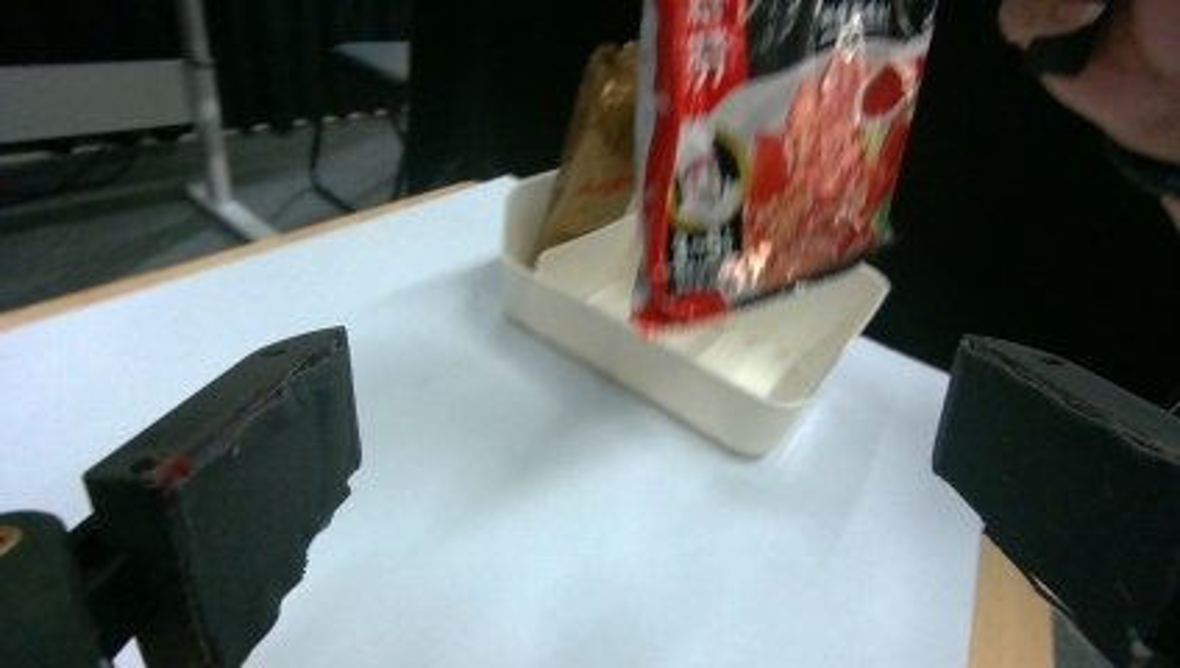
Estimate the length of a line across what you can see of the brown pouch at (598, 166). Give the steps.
Physical span ~ 13.0 cm
Edge pixels: (578, 238), (633, 43)
Span in the image = sqrt((633 - 578)**2 + (238 - 43)**2) = 203 px
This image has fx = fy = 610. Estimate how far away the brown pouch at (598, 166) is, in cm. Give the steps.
Distance from the camera = focal length * physical span / span in the image = 610 * 13.0 / 203 = 39.1 cm
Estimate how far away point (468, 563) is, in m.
0.273
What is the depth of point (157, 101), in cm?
147.9
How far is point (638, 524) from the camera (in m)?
0.310
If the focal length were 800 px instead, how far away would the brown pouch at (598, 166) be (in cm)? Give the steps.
Distance from the camera = focal length * physical span / span in the image = 800 * 13.0 / 203 = 51.2 cm
